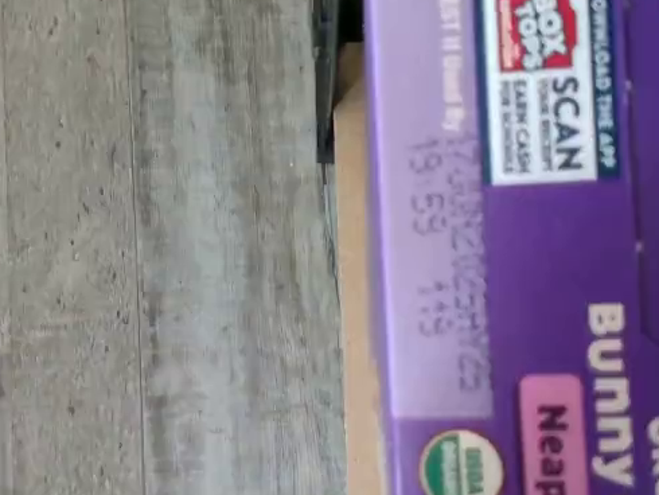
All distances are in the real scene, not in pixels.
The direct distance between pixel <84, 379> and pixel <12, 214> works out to 8.1cm.
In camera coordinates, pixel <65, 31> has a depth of 37.6cm.
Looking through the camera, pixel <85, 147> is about 37.2cm away.
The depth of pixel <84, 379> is 36.3cm.
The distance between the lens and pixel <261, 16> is 38.0cm.
